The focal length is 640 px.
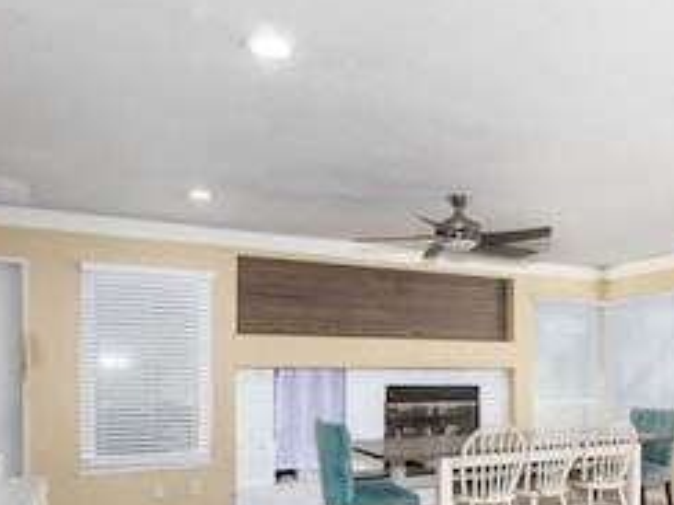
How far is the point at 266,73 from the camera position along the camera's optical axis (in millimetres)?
2732

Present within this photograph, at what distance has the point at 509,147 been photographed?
11.0 feet

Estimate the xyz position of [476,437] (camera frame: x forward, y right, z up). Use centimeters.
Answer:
(405, 97, -126)

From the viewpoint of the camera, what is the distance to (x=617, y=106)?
109 inches

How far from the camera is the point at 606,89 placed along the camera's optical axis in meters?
2.63

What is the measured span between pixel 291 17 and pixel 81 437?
3.84m

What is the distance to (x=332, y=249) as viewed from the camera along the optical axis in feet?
19.1

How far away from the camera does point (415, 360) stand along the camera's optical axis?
19.4 ft

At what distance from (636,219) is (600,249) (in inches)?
44.3

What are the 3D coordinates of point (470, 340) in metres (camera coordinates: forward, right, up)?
(6.15, 1.39, -0.91)

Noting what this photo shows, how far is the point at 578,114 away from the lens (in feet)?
9.49

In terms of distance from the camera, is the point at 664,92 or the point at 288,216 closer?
the point at 664,92

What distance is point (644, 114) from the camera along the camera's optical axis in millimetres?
2825

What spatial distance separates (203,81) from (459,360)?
13.3 feet

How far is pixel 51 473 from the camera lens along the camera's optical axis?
15.9ft

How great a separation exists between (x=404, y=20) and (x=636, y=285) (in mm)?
4964

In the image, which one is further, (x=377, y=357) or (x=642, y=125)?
(x=377, y=357)

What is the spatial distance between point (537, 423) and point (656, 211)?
9.30 feet

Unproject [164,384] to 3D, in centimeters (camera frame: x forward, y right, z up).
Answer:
(525, -129, -111)

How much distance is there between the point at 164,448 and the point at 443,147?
10.9 feet

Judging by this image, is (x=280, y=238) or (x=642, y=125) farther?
(x=280, y=238)
